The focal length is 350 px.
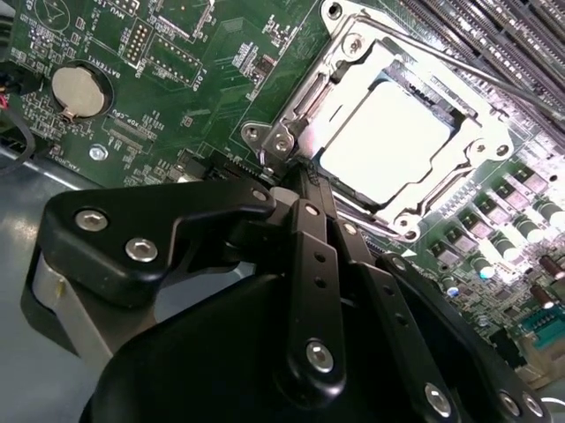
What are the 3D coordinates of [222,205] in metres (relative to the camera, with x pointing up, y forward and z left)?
(0.001, 0.099, 0.017)

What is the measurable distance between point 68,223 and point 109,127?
96 mm

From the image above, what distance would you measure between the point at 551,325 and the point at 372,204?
139mm

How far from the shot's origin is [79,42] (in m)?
0.134

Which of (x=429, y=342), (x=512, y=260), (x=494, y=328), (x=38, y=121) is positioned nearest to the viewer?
(x=429, y=342)

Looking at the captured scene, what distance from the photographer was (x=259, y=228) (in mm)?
107

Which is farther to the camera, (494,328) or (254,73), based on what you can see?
(494,328)

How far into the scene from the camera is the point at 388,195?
159 millimetres

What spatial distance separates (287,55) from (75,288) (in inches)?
4.31

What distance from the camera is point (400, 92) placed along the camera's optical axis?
0.134 meters

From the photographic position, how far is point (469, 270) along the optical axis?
19.2 centimetres

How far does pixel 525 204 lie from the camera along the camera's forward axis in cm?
16.8

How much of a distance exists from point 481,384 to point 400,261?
4.7 centimetres

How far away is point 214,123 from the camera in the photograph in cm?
15.0

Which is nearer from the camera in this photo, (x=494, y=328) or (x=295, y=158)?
(x=295, y=158)

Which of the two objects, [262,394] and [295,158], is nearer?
[262,394]

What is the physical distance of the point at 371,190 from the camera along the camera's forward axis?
15.7cm

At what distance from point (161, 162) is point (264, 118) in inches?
2.04

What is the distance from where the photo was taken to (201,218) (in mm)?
92

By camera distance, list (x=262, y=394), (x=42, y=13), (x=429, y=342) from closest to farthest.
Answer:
(x=262, y=394)
(x=429, y=342)
(x=42, y=13)

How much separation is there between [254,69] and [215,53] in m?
0.016

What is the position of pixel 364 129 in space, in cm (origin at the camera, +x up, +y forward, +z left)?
(3.2, 14.2, -3.4)

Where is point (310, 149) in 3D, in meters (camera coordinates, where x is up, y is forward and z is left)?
(0.025, 0.149, -0.012)
